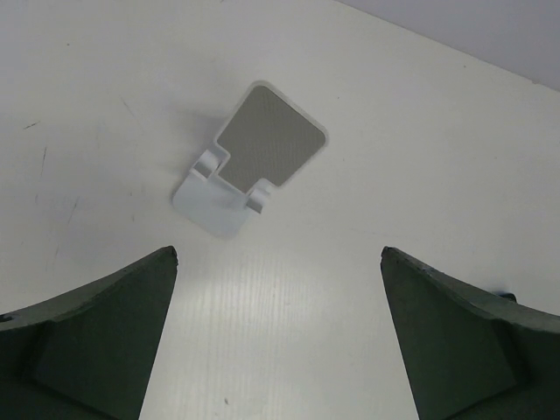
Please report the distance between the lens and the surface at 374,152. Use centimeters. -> roughly 39 cm
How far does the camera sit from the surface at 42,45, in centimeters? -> roughly 28 cm
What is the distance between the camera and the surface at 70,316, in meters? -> roughly 0.08 m
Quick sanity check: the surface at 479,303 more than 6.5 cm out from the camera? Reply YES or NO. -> YES
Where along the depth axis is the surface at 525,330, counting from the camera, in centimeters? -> roughly 6 cm
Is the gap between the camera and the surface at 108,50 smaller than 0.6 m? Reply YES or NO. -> YES
